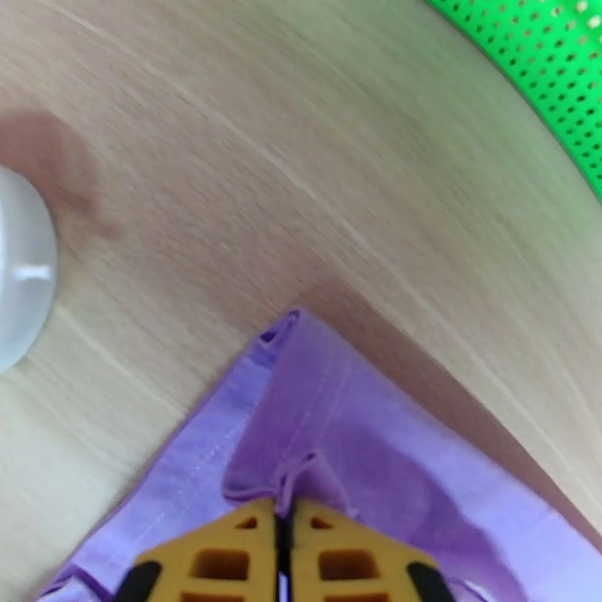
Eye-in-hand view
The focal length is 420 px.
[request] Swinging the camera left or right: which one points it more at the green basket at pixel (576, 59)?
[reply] Right.
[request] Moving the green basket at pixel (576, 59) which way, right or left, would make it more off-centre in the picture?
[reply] Right.
